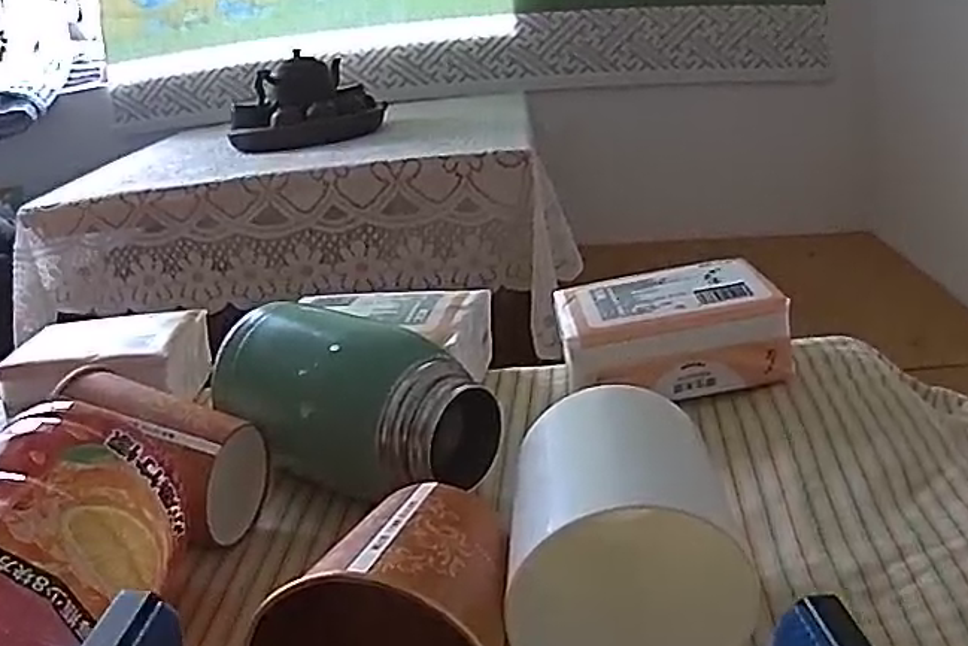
1. Of the green flask or the white cup seen at 627,570, which one would someone be wrong to call the one on the right in this photo?
[A] the white cup [B] the green flask
B
2. Along the image's horizontal, which way should someone push the white cup seen at 627,570 to move it toward the orange paper cup seen at 388,636, left or right?
[A] right [B] left
B
